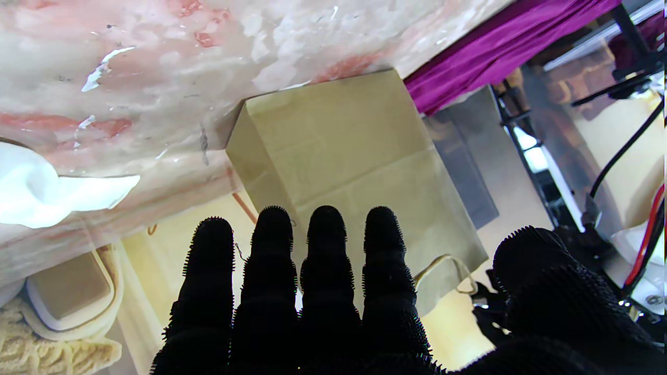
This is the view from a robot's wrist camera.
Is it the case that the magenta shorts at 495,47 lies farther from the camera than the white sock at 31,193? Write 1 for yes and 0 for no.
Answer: 1
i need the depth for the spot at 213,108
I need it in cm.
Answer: 24.5 cm
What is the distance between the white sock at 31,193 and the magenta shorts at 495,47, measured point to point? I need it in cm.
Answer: 57.6 cm
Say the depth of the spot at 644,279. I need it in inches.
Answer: 10.1 in
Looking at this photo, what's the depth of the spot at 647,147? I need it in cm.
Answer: 164.9 cm
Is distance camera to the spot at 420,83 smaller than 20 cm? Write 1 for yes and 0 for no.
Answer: 0
